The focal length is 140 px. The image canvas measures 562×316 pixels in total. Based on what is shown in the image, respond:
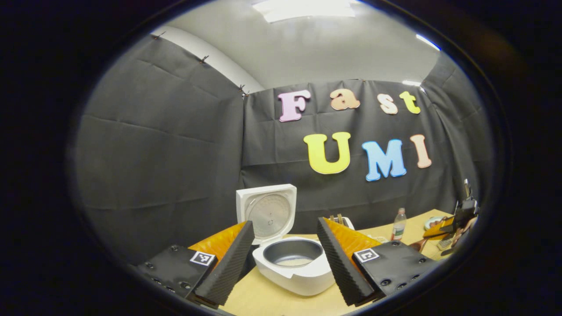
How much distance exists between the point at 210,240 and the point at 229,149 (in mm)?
1061

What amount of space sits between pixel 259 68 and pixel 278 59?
1.553 ft

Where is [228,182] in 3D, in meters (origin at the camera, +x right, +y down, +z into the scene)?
(-0.410, 0.191, 0.992)

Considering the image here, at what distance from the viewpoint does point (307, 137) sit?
3.435 ft

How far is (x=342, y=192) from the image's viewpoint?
0.913 m

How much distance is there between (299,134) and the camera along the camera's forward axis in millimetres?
1083

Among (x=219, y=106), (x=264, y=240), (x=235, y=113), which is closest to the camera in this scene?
(x=264, y=240)

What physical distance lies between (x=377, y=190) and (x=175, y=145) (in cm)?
135.8

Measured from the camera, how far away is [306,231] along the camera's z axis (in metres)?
0.935

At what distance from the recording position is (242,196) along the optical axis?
16.45 inches

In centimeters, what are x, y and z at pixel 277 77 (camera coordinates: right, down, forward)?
(-11.0, -205.2, 255.0)

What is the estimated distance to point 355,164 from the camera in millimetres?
919

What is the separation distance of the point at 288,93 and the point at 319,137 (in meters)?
0.618

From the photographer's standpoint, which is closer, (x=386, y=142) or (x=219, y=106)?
(x=386, y=142)

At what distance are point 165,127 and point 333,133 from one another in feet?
3.693

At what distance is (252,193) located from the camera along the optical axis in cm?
43.8

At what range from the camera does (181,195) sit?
24.06 inches

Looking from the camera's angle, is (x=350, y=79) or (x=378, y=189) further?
(x=350, y=79)

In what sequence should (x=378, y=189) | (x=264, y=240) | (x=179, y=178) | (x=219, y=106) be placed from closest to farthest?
(x=264, y=240)
(x=179, y=178)
(x=378, y=189)
(x=219, y=106)

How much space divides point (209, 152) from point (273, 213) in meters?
0.647

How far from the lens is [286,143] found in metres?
1.097

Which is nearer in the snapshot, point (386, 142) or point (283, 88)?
point (386, 142)

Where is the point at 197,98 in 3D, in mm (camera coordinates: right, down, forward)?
(-604, -505, 770)
